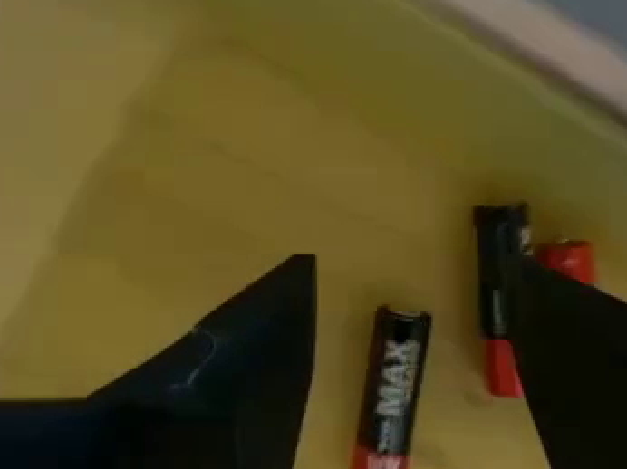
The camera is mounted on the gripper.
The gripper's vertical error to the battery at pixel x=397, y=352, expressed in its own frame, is 3.7 cm down.
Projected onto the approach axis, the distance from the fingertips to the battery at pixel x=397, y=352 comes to 2.7 cm.
